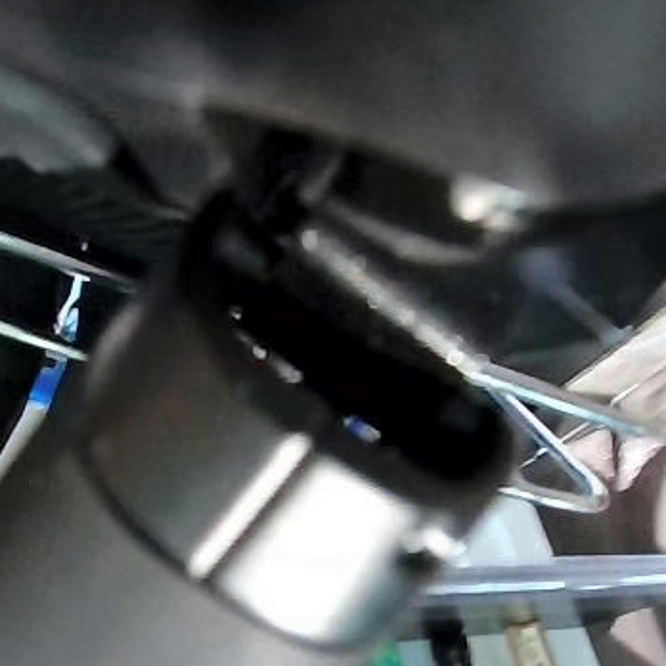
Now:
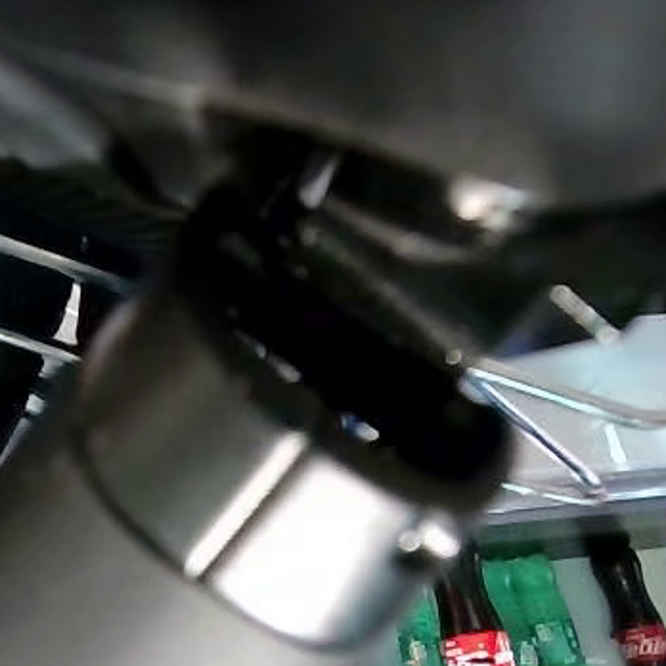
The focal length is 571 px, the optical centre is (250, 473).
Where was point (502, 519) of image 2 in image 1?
hidden
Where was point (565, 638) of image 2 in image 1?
out of view
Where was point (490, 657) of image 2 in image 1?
out of view
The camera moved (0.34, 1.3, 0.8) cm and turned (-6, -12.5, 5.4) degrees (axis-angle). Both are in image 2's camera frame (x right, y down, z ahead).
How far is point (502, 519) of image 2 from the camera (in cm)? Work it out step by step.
Match in image 1: hidden, so can't triangulate
Depth by eye ~ 54.3 cm
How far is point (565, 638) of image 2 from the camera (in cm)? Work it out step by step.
Match in image 1: out of view, so can't triangulate
Depth by eye ~ 68.3 cm
